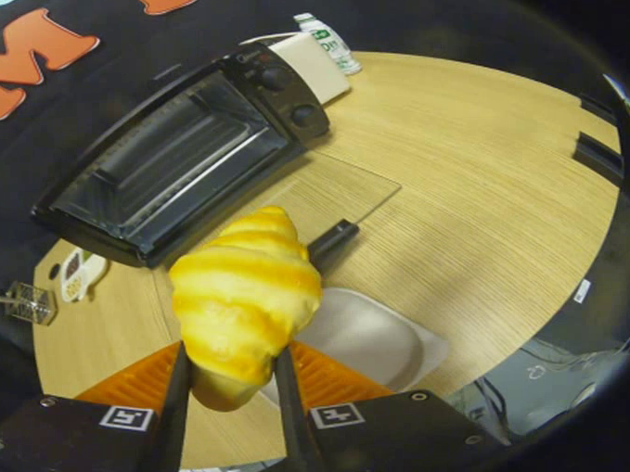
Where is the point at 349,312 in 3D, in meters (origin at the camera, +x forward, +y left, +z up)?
(0.249, -0.031, -0.073)

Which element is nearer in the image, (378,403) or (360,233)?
(378,403)

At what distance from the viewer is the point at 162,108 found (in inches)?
10.60

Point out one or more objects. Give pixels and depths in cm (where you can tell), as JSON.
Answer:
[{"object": "pale grey plate", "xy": [379, 336], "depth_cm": 22.7}, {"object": "golden croissant", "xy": [244, 286], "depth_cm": 11.9}, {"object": "dark handle", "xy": [332, 240], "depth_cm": 25.0}, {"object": "wooden table", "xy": [467, 201], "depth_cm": 26.5}, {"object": "black toaster oven", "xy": [179, 159], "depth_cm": 43.0}, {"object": "white bottle", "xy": [327, 42]}]

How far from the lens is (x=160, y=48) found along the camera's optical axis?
1.885ft

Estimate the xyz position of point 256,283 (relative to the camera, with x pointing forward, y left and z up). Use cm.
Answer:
(12.1, 2.3, -2.2)

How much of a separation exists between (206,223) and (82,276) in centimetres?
31.9

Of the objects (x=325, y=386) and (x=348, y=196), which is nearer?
(x=325, y=386)

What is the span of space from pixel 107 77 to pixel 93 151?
0.551 metres

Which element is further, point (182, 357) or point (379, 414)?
point (182, 357)

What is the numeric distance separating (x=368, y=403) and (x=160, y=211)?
0.381 m

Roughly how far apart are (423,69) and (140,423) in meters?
0.591

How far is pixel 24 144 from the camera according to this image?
50.0cm

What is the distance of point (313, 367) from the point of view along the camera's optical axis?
11.3 cm

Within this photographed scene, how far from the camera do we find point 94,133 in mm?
631

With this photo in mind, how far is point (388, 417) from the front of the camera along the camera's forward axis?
72 mm

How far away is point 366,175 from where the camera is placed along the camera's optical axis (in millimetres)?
332

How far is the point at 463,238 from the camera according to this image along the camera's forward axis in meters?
0.247
